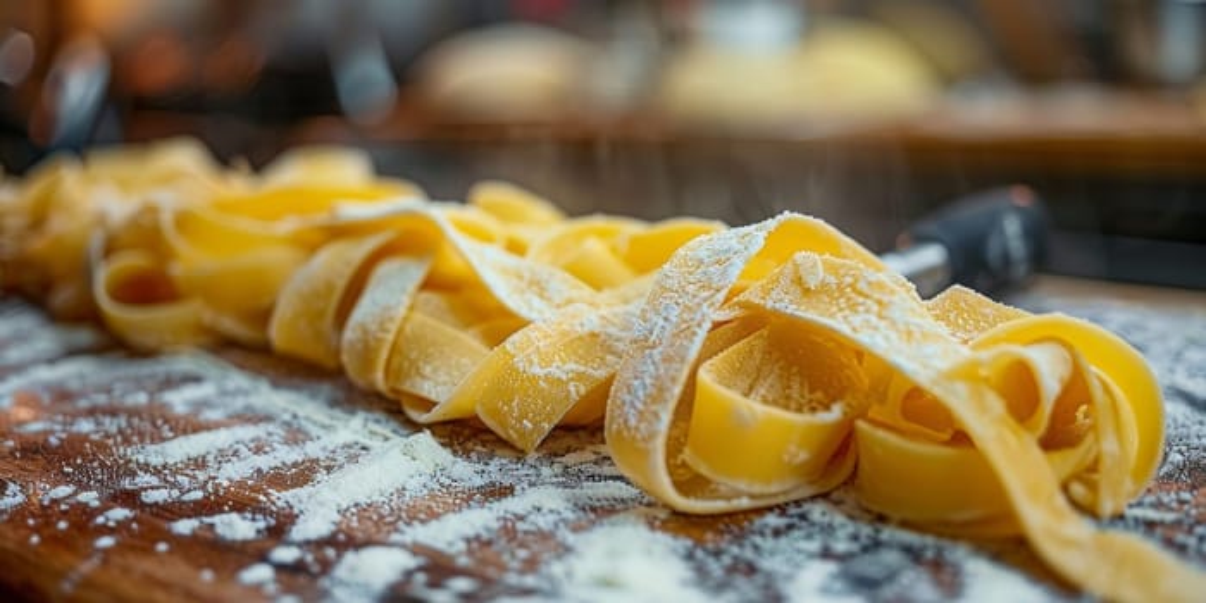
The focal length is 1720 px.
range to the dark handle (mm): 657
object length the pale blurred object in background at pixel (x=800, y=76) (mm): 176
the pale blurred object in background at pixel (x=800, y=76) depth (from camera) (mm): 1116
